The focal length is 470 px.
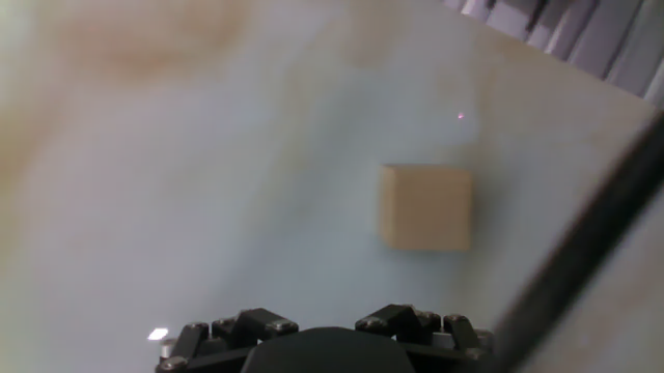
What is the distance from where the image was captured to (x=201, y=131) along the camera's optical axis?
1.095 feet

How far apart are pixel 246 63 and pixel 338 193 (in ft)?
0.370

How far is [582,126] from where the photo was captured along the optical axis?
336 millimetres

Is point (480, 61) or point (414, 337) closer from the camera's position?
point (414, 337)

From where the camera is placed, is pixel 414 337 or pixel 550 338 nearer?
pixel 414 337

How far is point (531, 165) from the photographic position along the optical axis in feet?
1.106

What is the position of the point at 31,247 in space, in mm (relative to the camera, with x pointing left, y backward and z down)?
(218, -338, 47)

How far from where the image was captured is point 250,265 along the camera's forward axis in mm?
340

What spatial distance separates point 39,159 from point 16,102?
0.142 ft

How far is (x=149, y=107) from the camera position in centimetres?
33.3

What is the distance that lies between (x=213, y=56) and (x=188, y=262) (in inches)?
5.84

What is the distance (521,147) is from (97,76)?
305 millimetres

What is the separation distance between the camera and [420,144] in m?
0.335

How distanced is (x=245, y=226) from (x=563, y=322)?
243mm

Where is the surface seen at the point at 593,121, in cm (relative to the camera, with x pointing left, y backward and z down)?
(-18.5, -33.6, -4.3)

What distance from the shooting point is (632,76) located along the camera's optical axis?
13.18 inches

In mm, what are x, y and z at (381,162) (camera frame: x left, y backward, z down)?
(-33, -336, -15)

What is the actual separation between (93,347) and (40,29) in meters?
0.230

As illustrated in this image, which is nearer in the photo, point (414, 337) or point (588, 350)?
point (414, 337)

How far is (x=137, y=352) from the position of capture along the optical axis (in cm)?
34.3

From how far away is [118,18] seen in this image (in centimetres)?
32.9
